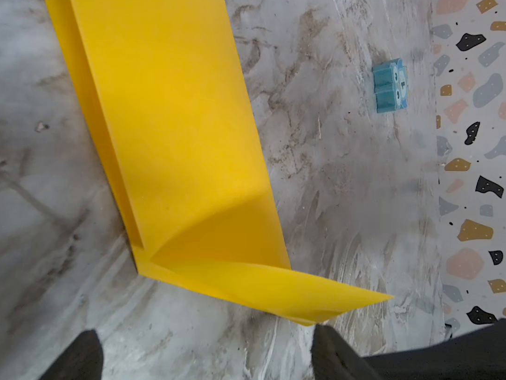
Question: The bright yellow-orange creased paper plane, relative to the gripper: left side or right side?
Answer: left

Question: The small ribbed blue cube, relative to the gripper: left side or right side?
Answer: right

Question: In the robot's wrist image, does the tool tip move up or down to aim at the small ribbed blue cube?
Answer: up

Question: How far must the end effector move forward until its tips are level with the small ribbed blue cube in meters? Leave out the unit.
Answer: 0.280

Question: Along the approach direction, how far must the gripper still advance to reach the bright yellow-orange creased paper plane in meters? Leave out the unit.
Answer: 0.076

